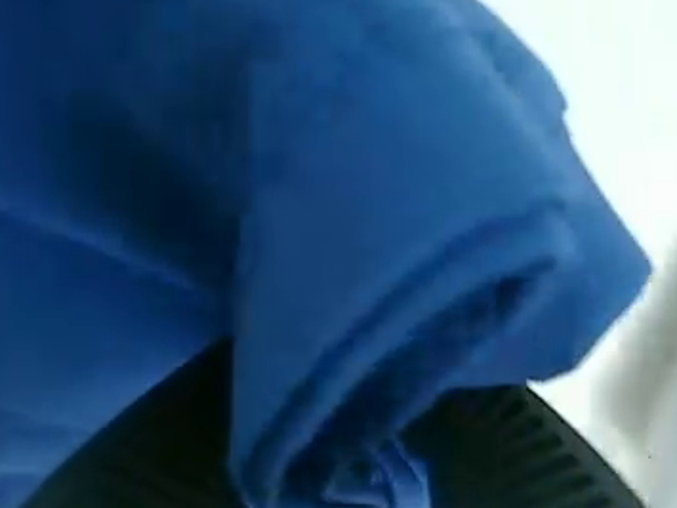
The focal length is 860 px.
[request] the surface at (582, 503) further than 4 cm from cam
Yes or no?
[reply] yes
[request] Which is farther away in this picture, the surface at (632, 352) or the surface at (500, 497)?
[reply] the surface at (632, 352)
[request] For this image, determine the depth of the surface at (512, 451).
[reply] about 10.1 cm
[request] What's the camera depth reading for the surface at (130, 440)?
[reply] about 10.3 cm
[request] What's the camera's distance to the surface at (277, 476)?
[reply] about 10.5 cm
